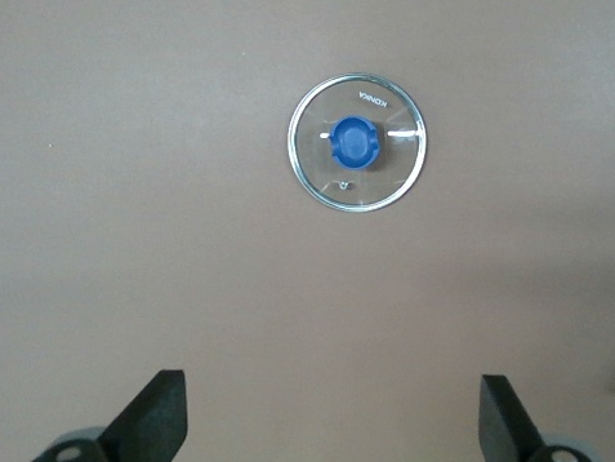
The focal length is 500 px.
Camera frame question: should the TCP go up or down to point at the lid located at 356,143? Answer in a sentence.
Nudge it up.
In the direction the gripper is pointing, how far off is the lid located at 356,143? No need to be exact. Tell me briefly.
Estimated 42 centimeters.
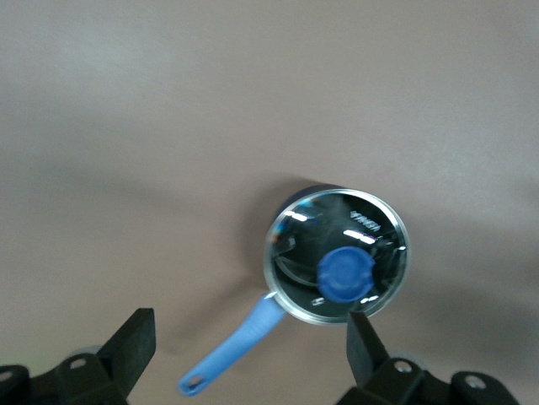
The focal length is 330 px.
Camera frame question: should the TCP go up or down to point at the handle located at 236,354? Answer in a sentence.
Nudge it down.
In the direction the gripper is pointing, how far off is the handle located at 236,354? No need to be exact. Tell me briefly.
Estimated 22 centimeters.
